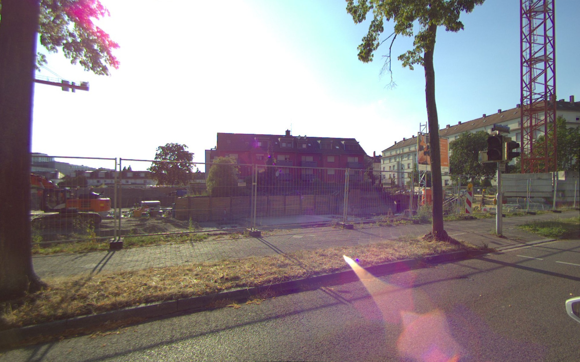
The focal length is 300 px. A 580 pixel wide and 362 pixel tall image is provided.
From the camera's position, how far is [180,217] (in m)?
40.1

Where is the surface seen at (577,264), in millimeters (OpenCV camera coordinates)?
(5696, 1567, 5938)

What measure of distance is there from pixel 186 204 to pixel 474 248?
38.5 m

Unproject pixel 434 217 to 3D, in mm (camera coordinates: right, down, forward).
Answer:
(3769, 876, 7876)

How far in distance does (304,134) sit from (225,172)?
30.5 m

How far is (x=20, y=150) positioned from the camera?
12.1ft

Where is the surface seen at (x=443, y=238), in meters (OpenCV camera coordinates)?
(3.88, 1.36, 7.62)

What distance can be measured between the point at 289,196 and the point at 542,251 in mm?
42276

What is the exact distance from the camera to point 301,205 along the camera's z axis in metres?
50.3

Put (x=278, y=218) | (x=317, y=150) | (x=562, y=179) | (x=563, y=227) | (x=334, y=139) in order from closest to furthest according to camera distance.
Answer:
(x=563, y=227) < (x=562, y=179) < (x=278, y=218) < (x=317, y=150) < (x=334, y=139)

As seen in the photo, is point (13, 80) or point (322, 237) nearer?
point (13, 80)

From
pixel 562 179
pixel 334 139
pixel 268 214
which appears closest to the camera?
pixel 562 179

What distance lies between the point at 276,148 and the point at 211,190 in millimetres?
22679

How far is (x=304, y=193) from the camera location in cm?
5054

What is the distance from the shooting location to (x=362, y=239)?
24.9 feet

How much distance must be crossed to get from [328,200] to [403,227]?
4311 centimetres

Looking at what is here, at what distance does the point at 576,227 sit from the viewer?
1091 centimetres

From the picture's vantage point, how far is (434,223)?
789cm

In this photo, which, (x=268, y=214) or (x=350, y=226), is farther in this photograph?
(x=268, y=214)

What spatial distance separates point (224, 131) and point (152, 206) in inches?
1193

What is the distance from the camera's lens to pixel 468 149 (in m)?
45.7

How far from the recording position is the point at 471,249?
291 inches

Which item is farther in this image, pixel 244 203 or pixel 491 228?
pixel 244 203
